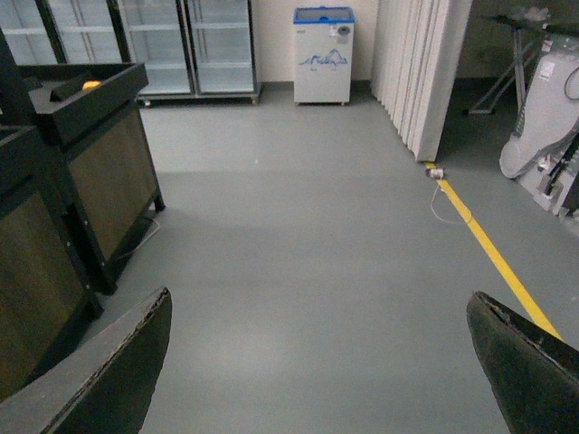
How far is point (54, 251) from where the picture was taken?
approx. 1087 mm
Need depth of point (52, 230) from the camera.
approx. 1089 mm
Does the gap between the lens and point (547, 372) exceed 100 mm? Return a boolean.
false
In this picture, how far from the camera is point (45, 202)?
approx. 1061 mm
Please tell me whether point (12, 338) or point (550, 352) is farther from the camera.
point (12, 338)
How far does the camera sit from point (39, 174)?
approx. 1041 mm
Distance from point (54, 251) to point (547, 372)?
approx. 1274 mm
